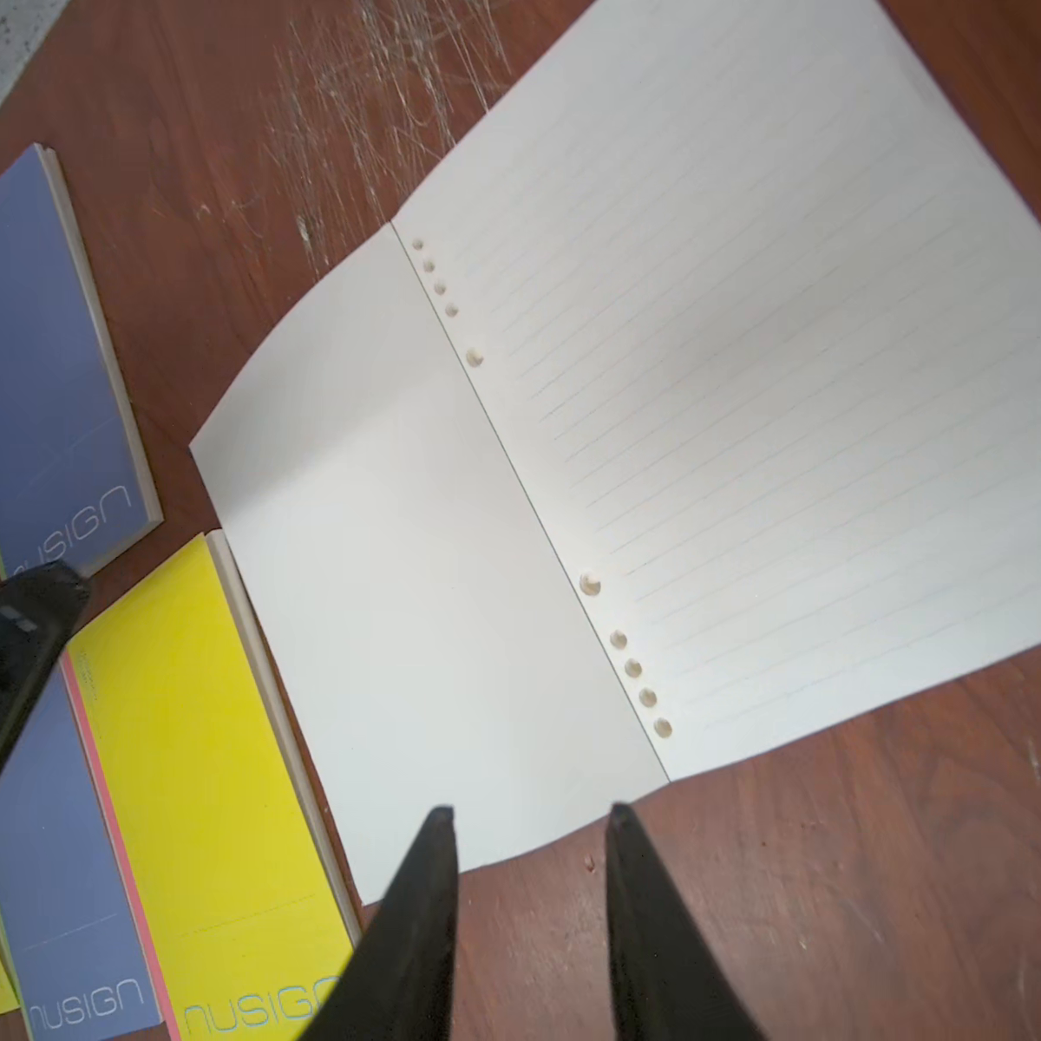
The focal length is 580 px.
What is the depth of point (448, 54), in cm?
21.3
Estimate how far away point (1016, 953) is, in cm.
15.2
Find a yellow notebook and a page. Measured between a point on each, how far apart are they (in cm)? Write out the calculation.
Yellow notebook: at (226, 876), depth ≈ 27.4 cm
Page: at (440, 659), depth ≈ 22.2 cm
Difference in the image plane ≈ 15.3 cm
Depth difference = 27.4 − 22.2 = 5.2 cm
Total distance = √(difference in the image plane² + depth difference²) = √(15.3² + 5.2²) = 16.2 cm
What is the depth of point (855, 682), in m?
0.17
